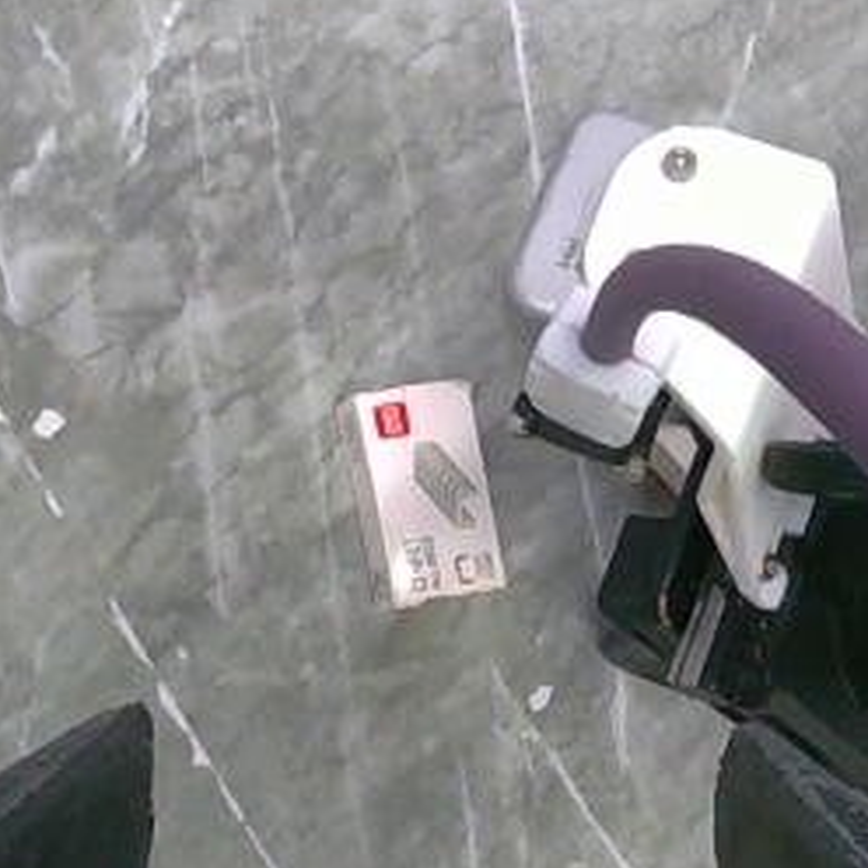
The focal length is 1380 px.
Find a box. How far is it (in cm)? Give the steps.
Pixel: (414, 449)
Edges: (403, 390), (440, 597)
Size in pixels = √((440 - 403)² + (597 - 390)²) = 210 px
Real size ≈ 5.1 cm
Depth = focal length × real size / size in pixels = 1380 × 5.1 / 210 = 33.5 cm
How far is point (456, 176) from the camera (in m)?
0.366
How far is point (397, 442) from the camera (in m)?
0.334
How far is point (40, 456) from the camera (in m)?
0.312
